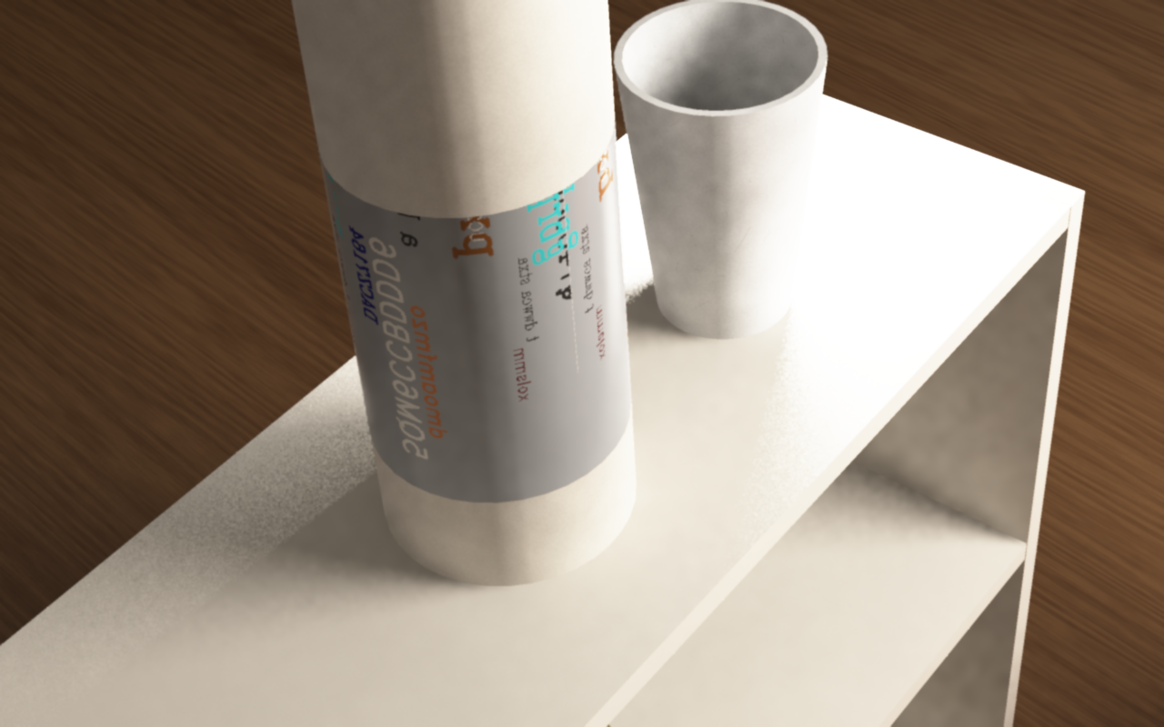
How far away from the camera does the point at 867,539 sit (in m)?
0.939

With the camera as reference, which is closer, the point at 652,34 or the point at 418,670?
the point at 418,670

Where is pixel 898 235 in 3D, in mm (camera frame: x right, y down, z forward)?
(124, -50, 792)

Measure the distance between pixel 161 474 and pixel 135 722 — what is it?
67.7 centimetres

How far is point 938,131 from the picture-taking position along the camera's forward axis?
4.998 ft

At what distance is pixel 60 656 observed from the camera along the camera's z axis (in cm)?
65.6

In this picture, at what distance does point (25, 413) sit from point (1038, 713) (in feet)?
2.252

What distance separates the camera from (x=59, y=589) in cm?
122.8

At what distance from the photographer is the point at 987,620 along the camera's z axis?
0.982m

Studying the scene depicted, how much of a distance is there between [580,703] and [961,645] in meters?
0.423

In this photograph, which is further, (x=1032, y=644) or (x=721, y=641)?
(x=1032, y=644)

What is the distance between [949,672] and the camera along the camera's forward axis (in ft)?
3.362

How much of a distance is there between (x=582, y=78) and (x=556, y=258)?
0.185 feet

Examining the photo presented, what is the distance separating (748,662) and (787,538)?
0.077m

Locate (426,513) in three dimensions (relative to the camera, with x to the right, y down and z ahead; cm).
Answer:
(-5.0, 4.9, 65.4)

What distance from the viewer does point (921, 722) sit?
41.94 inches

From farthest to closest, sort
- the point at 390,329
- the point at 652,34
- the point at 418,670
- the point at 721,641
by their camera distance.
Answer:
the point at 721,641
the point at 652,34
the point at 418,670
the point at 390,329

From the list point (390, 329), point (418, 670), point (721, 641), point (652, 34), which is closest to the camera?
point (390, 329)

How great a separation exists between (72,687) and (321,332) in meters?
0.757

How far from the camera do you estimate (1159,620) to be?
115.9 centimetres

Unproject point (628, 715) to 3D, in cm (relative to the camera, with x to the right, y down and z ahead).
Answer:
(2.0, 15.3, 87.1)

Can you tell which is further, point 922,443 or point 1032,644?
point 1032,644

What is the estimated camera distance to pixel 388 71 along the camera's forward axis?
53.4 cm
